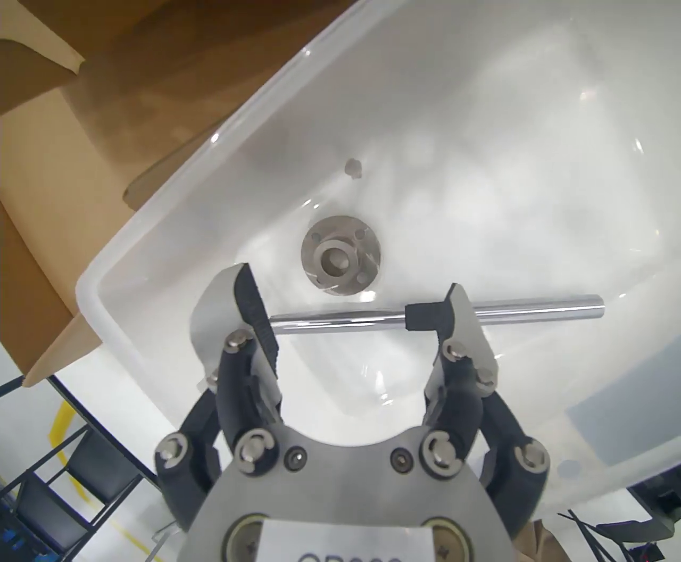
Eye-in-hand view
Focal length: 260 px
Which one is more in the foreground, point (566, 219) or point (542, 411)? point (566, 219)
Which one is more in the foreground, point (350, 372) or point (504, 165)? point (504, 165)
Which one is more in the foreground, point (454, 328) or point (522, 392)? point (454, 328)
